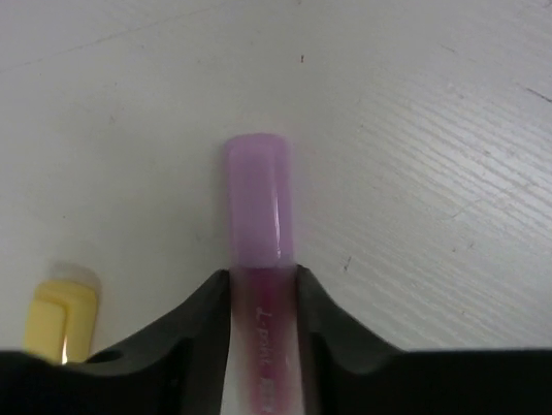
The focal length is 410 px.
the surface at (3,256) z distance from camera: 164 millimetres
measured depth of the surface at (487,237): 142 millimetres
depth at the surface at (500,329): 143 millimetres
